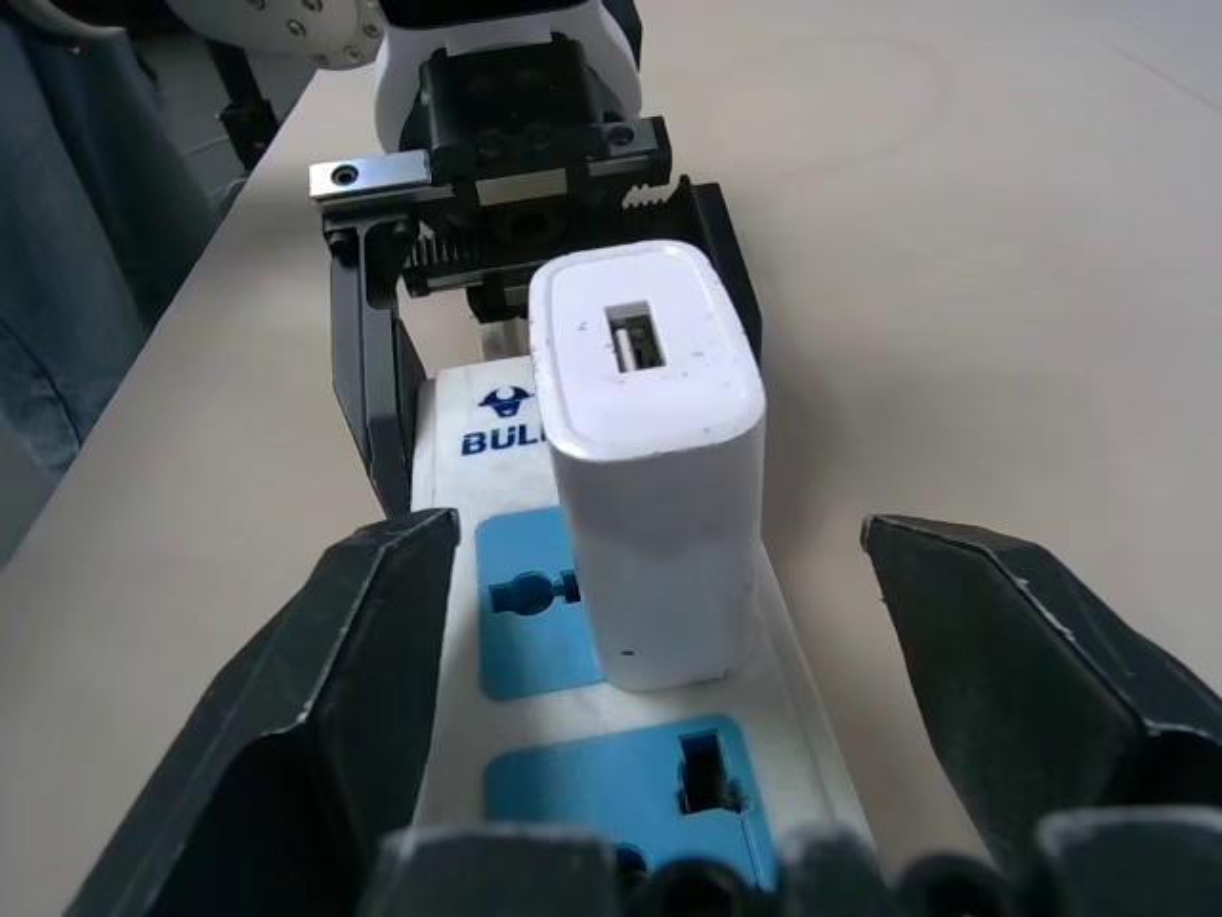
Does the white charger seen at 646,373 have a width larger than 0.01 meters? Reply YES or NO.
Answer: YES
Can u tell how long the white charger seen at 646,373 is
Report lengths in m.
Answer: 0.059
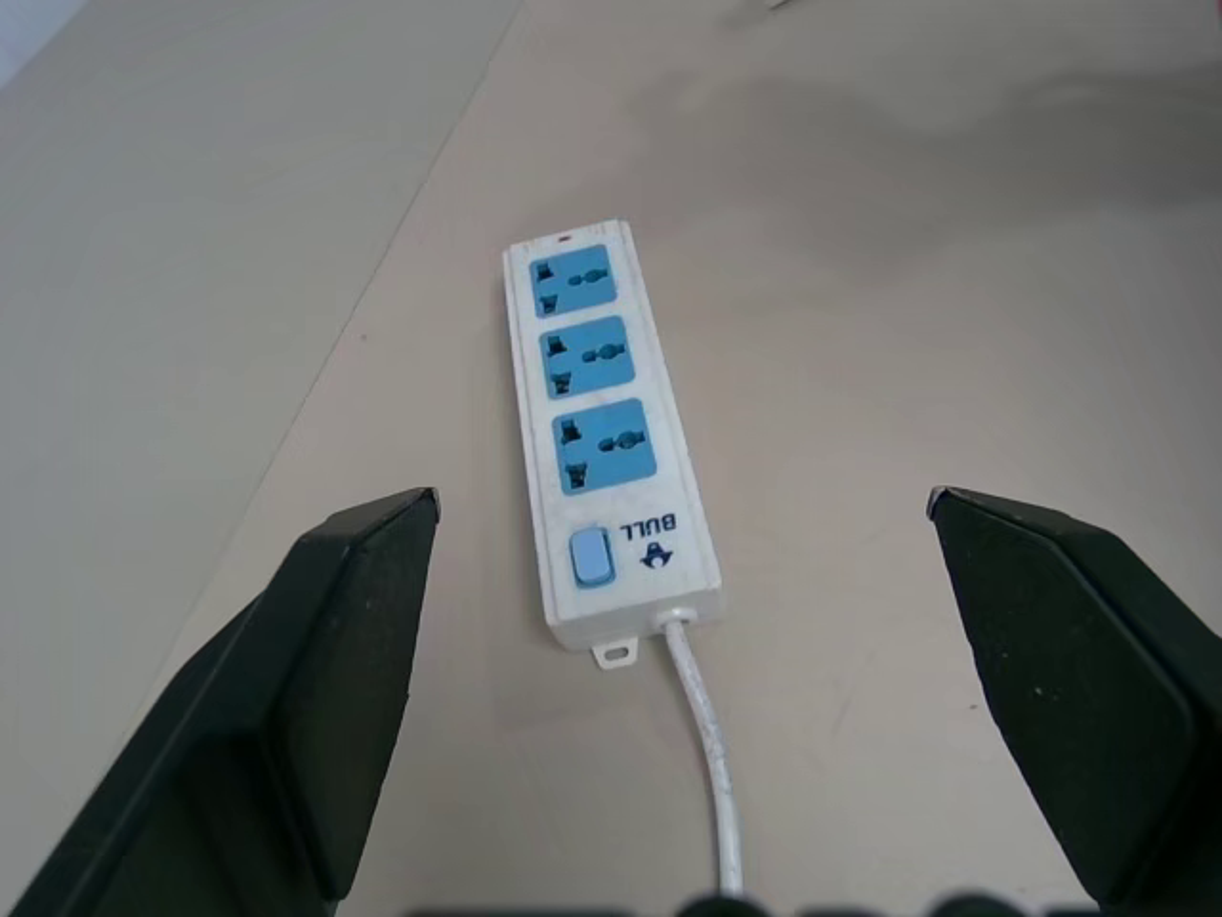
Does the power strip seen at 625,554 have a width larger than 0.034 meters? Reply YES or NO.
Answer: YES
